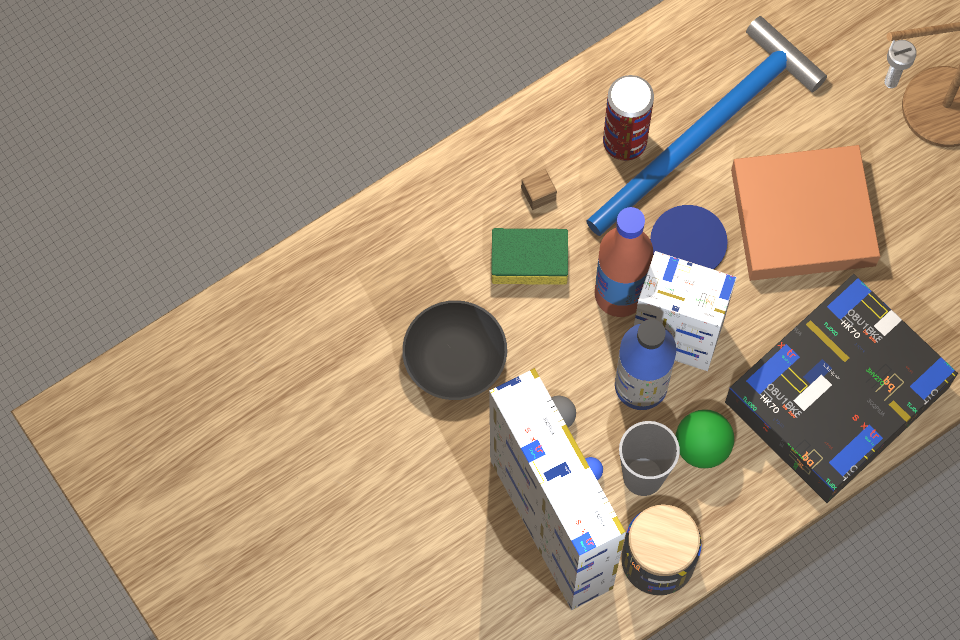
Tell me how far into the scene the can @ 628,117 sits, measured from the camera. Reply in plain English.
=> 2.56 m.
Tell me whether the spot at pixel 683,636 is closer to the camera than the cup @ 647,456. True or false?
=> false
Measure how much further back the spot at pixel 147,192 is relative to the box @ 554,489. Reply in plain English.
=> My estimate is 1.35 m.
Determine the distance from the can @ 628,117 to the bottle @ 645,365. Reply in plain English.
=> Estimated: 0.30 m.
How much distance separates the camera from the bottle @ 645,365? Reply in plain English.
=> Somewhere near 2.45 m.
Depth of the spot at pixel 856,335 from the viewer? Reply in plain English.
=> That's 2.55 m.
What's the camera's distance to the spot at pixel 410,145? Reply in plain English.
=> Roughly 3.65 m from the viewpoint.
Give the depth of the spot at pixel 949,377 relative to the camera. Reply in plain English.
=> 2.53 m or so.
